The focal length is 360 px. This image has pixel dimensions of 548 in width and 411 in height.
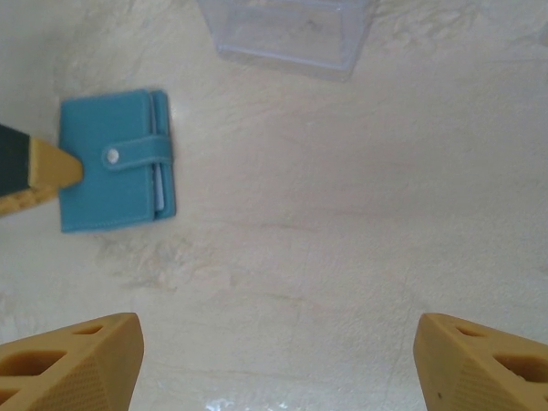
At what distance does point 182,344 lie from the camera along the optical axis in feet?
0.801

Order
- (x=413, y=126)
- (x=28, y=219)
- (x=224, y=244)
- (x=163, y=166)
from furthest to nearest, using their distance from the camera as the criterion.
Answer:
(x=28, y=219)
(x=163, y=166)
(x=224, y=244)
(x=413, y=126)

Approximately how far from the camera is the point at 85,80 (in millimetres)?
323

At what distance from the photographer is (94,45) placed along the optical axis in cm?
32.7

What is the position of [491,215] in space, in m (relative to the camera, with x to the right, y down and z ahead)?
(0.116, 0.005, 0.189)

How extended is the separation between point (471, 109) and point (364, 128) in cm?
6.0

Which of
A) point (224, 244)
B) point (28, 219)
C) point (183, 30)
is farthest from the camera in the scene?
point (28, 219)

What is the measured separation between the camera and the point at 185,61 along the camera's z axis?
0.929ft

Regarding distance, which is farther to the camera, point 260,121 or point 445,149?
point 260,121

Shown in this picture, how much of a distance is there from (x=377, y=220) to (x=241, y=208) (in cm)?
9.0

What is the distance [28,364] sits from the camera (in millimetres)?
73

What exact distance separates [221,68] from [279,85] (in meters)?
0.052

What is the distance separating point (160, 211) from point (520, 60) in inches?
9.59

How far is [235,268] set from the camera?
239 millimetres

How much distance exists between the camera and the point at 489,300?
18.4 cm

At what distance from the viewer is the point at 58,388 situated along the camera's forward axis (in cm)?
6.2

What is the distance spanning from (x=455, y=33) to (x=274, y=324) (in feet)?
0.680

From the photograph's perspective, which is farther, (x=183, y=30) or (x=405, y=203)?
(x=183, y=30)

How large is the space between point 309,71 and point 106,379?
217 mm

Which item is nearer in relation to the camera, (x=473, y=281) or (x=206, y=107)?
(x=473, y=281)

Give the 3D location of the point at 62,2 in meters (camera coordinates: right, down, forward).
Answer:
(-0.211, -0.203, 0.354)

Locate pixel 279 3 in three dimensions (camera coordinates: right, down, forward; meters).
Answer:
(0.004, -0.148, 0.259)

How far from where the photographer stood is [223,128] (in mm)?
260
